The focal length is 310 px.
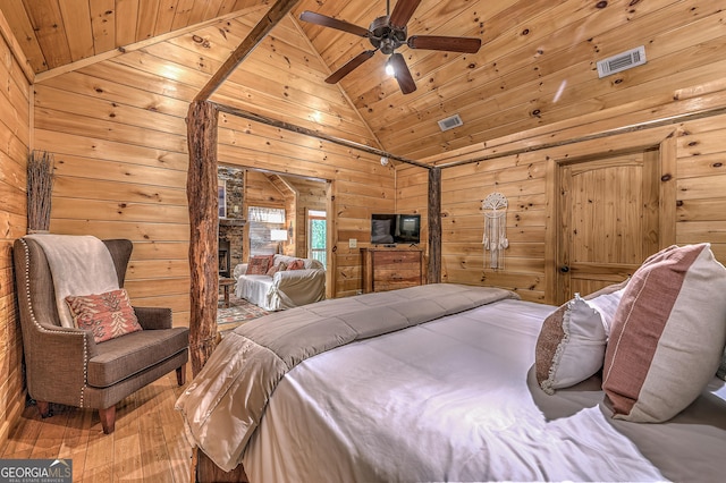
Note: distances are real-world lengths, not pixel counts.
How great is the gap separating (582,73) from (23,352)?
5.04 meters

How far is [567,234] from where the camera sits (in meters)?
3.42

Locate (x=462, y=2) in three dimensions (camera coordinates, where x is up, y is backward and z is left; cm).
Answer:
(223, -288, -93)

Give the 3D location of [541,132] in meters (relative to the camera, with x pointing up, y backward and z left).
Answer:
(1.24, -3.48, -2.02)

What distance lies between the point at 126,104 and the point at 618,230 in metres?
4.90

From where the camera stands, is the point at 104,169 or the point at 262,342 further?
the point at 104,169

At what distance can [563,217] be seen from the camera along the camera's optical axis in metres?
3.44

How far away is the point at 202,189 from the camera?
1681mm

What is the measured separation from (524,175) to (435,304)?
2.67 metres

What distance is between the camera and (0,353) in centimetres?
178

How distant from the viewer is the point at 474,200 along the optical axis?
4.09 metres

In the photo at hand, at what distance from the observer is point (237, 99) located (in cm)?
353

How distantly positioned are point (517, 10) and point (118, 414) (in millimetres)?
4460

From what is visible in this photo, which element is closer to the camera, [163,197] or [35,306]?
[35,306]

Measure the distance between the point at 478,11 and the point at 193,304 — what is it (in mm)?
3397

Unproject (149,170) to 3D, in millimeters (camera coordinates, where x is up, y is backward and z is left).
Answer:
(686, -2979, 2068)

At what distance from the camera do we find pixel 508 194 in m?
3.76

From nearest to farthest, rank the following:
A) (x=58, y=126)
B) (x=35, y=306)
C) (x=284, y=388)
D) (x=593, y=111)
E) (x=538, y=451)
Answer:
1. (x=538, y=451)
2. (x=284, y=388)
3. (x=35, y=306)
4. (x=58, y=126)
5. (x=593, y=111)

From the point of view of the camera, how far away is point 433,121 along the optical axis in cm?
412

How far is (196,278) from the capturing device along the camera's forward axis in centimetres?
166

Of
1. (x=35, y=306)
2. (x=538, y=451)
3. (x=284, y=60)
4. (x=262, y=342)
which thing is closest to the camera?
(x=538, y=451)

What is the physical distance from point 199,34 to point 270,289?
3.37 meters

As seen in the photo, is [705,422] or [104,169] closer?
[705,422]
